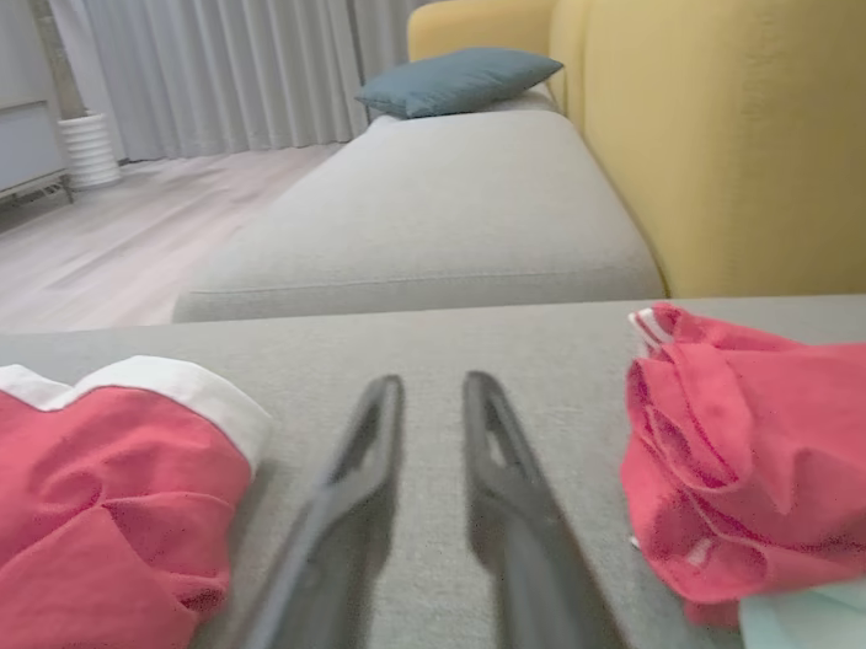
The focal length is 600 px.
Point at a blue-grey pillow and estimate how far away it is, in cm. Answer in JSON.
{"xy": [444, 85], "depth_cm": 164.3}
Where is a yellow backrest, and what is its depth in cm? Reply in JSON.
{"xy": [849, 73], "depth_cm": 45.0}
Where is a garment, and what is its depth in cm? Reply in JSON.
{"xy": [7, 583], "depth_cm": 18.3}
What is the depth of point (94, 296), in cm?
170.5
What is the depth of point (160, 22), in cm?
363.5
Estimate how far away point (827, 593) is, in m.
0.186
